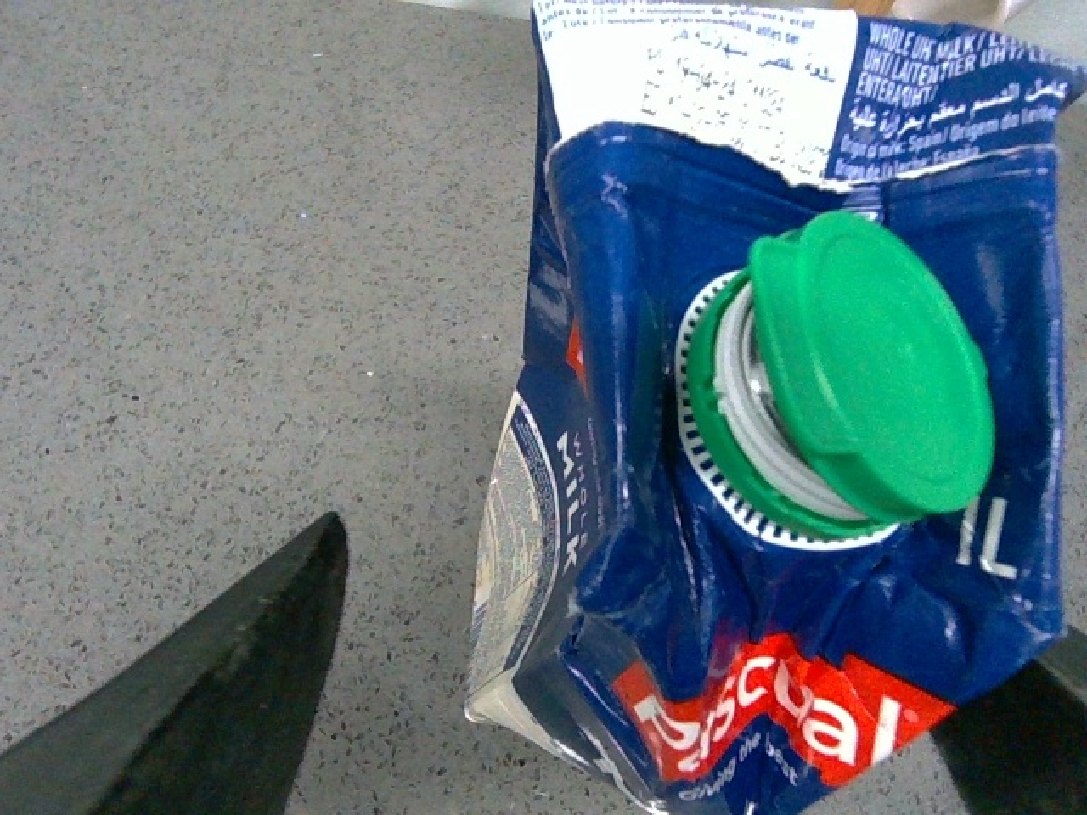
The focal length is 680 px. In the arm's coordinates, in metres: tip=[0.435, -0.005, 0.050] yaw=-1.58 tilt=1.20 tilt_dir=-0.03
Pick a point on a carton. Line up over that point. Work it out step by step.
Carton: at (765, 511)
Spot straight below the gripper: (611, 540)
Error right in the picture ≈ 0.009 m
Error up in the picture ≈ -0.015 m (measured parallel to the ground, though from here the point appears above the landing spot)
Picture right, in the arm's axes = (cos(yaw), sin(yaw)) = (cos(-1.58), sin(-1.58)) = (-0.009, -1.000)
Picture up, in the arm's axes = (-sin(yaw), cos(yaw)) = (1.000, -0.009)
Move = error right × picture right + error up × picture up = 0.009 × (-0.009, -1.000) + (-0.015) × (1.000, -0.009) = (-0.015, -0.009) m
Goal = tip + move = (0.435, -0.005) + (-0.015, -0.009) = (0.420, -0.014) m
Length of the move = √((-0.015)² + (-0.009)²) = 0.017 m
Already lined up (within 0.02 m)? 0.017 < 0.02, so yes
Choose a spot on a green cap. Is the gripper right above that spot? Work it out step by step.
Green cap: at (867, 382)
Spot straight below the gripper: (611, 540)
Error right in the picture ≈ 0.014 m
Error up in the picture ≈ -0.010 m (measured parallel to the ground, though from here the point appears above the landing spot)
Picture right, in the arm's axes = (cos(yaw), sin(yaw)) = (cos(-1.58), sin(-1.58)) = (-0.009, -1.000)
Picture up, in the arm's axes = (-sin(yaw), cos(yaw)) = (1.000, -0.009)
Move = error right × picture right + error up × picture up = 0.014 × (-0.009, -1.000) + (-0.010) × (1.000, -0.009) = (-0.010, -0.014) m
Goal = tip + move = (0.435, -0.005) + (-0.010, -0.014) = (0.425, -0.019) m
Length of the move = √((-0.010)² + (-0.014)²) = 0.017 m
Lined up (within 0.02 m)? 0.017 < 0.02, so yes
